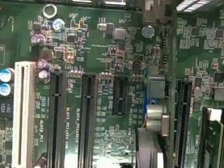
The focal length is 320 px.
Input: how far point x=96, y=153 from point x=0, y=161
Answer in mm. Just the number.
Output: 64
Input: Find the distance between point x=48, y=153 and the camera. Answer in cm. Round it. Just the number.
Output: 22
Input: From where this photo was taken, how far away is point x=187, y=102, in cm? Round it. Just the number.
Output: 20
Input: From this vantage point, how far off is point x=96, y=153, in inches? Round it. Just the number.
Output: 9
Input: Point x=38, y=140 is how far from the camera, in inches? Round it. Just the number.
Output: 9
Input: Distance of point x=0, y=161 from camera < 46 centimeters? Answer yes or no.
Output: Yes.
